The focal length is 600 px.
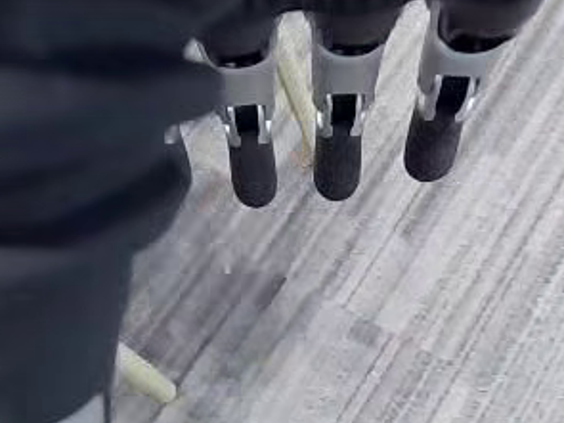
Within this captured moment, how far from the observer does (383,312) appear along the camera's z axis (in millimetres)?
662

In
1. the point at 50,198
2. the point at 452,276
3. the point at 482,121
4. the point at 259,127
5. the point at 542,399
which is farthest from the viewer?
the point at 482,121

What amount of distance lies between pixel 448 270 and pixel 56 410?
648 mm

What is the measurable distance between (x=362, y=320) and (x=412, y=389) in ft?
0.308

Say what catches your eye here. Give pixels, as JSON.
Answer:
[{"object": "pale chair leg", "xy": [142, 374]}]

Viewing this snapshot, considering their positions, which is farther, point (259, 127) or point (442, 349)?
point (442, 349)

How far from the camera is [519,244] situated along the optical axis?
0.673 metres

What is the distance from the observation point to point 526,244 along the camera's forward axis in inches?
26.42

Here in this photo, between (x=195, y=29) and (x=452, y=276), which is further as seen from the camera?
(x=452, y=276)

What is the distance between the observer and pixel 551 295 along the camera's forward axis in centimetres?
63.3

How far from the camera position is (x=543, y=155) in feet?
2.395

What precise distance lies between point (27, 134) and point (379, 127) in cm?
78.4

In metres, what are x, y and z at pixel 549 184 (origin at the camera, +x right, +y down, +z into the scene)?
(0.296, -0.026, 0.705)

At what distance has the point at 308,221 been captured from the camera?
0.758 meters

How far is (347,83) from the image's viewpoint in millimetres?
158

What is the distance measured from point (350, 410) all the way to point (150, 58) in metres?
0.596

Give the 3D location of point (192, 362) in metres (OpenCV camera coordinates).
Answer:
(-0.104, 0.175, 0.680)

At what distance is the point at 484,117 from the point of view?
0.781m
